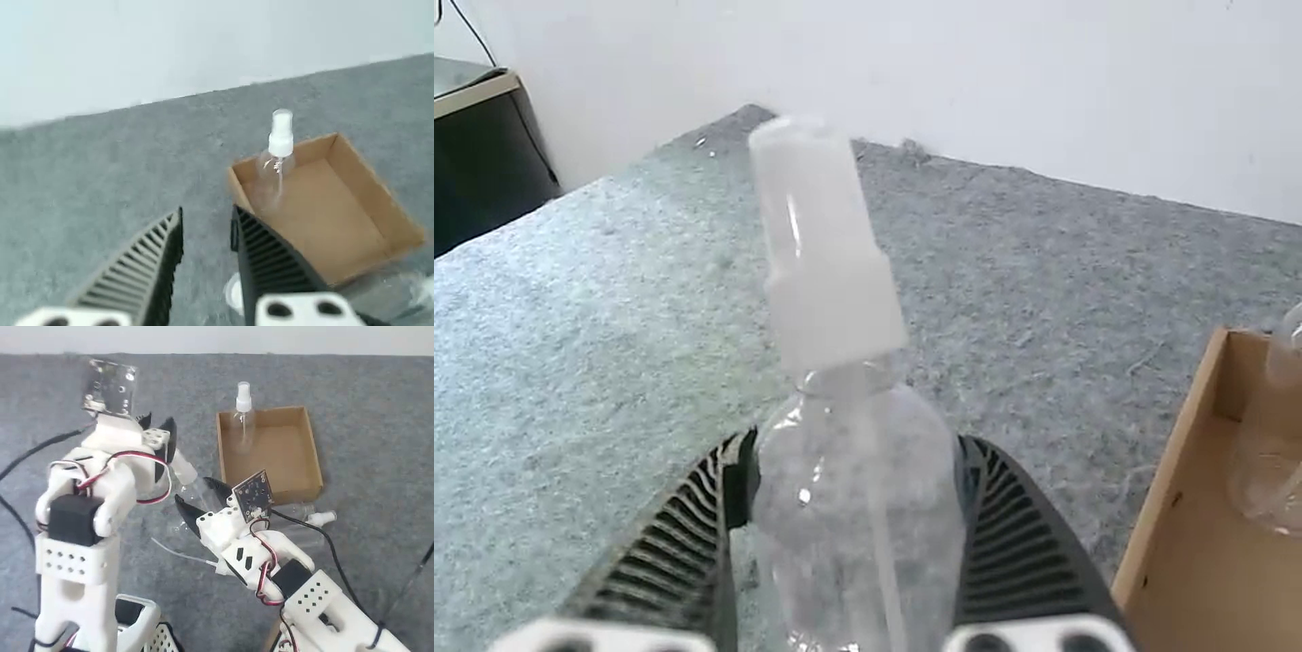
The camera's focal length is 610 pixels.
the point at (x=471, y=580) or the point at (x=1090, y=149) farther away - the point at (x=1090, y=149)
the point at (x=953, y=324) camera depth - 15.4 in
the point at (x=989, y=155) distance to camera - 21.1 in
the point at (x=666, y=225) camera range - 20.1 in
